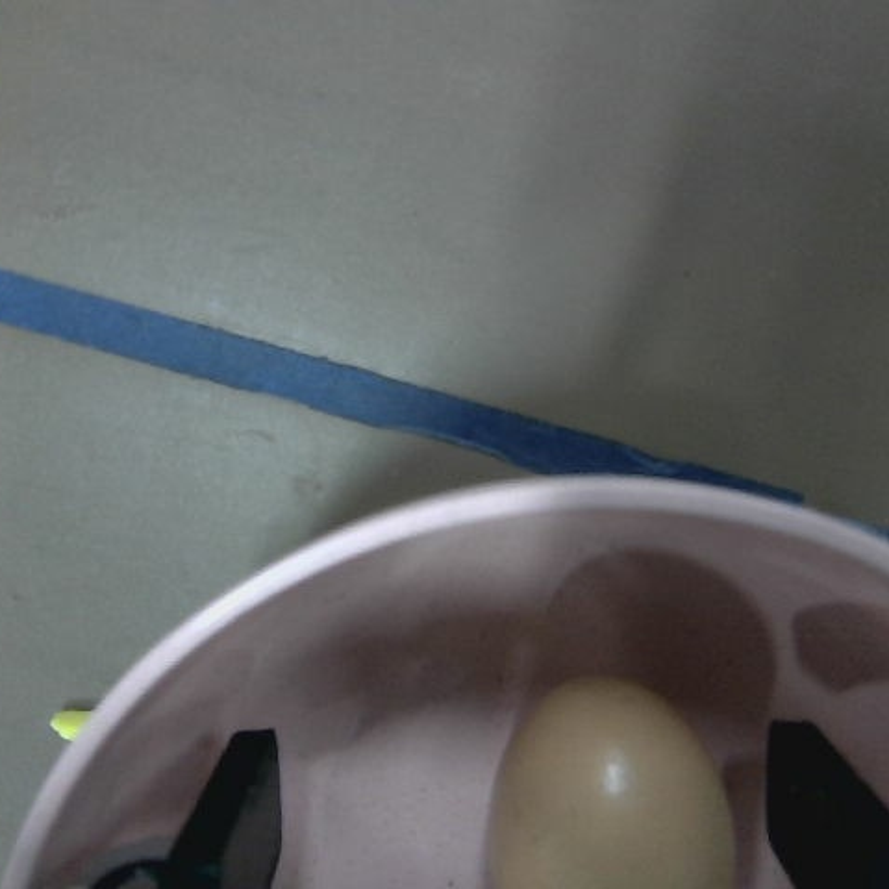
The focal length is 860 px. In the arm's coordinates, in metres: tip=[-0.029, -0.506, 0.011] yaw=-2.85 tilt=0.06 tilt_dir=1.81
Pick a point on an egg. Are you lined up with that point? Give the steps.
Egg: pixel (608, 797)
Where the gripper would land: (517, 754)
Error right in the image ≈ 0.014 m
Error up in the image ≈ 0.001 m
Image right, in the arm's axes = (cos(yaw), sin(yaw)) = (cos(-2.85), sin(-2.85)) = (-0.958, -0.287)
Image up, in the arm's axes = (-sin(yaw), cos(yaw)) = (0.287, -0.958)
Move = error right × image right + error up × image up = 0.014 × (-0.958, -0.287) + 0.001 × (0.287, -0.958) = (-0.013, -0.005) m
Goal = tip + move = (-0.029, -0.506) + (-0.013, -0.005) = (-0.042, -0.511) m
Length of the move = √((-0.013)² + (-0.005)²) = 0.014 m
Lined up (within 0.02 m)? 0.014 < 0.02, so yes
